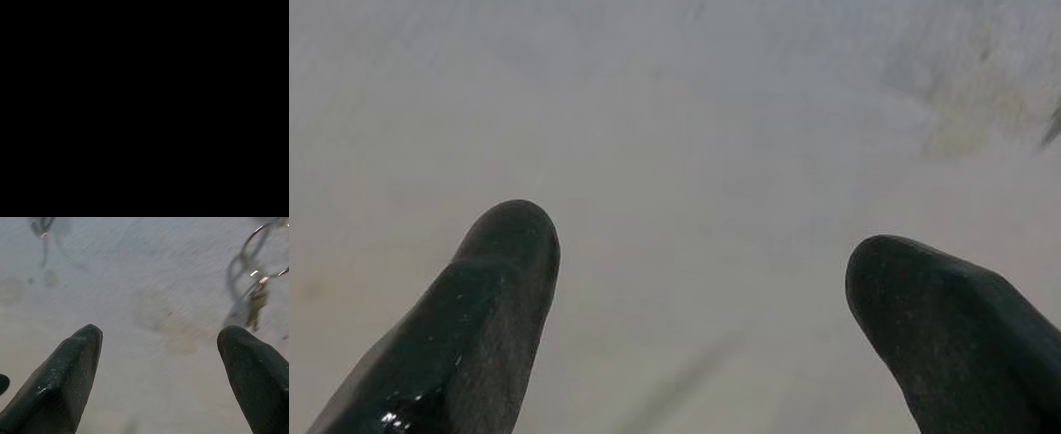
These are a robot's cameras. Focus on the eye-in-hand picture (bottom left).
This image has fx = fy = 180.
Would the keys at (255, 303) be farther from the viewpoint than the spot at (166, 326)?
No.
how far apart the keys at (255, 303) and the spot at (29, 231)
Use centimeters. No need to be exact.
Estimated: 26 centimeters.
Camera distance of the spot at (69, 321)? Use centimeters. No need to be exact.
The spot at (69, 321) sits about 27 centimeters away.
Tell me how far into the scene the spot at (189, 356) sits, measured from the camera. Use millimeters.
About 222 millimeters from the camera.
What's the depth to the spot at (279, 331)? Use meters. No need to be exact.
0.17 meters from the camera.
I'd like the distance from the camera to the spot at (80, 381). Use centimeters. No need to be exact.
About 7 centimeters from the camera.
